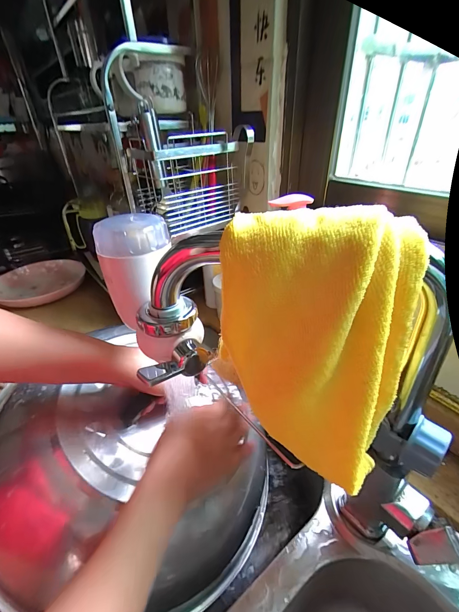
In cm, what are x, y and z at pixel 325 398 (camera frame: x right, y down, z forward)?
(5.9, 5.7, 17.7)

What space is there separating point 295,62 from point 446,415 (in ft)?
1.640

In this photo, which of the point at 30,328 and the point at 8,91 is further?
the point at 8,91

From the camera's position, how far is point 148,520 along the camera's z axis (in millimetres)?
224

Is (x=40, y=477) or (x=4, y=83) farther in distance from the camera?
(x=4, y=83)

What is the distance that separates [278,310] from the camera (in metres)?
0.173

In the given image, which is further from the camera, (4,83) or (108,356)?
(4,83)

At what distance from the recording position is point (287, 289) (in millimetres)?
167

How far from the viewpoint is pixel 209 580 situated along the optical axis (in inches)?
12.19

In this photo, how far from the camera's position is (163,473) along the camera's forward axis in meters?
0.257

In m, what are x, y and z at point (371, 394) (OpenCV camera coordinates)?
(0.085, 0.053, 0.171)

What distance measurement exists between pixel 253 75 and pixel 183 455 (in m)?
0.491

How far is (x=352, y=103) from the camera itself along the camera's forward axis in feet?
1.696

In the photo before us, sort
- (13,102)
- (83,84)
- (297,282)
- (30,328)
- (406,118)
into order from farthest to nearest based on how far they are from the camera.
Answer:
(13,102) → (406,118) → (83,84) → (30,328) → (297,282)

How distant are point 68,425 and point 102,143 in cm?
97.6

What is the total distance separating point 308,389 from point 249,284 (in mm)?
74

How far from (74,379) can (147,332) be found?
0.114 m

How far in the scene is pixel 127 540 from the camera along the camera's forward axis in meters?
0.208

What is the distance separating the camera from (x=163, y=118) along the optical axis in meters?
0.460

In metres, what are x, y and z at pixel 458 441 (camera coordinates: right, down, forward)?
(0.274, 0.162, 0.342)

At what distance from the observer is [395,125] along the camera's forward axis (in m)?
0.643

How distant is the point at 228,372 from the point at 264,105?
1.256ft

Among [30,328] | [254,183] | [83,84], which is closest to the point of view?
[30,328]
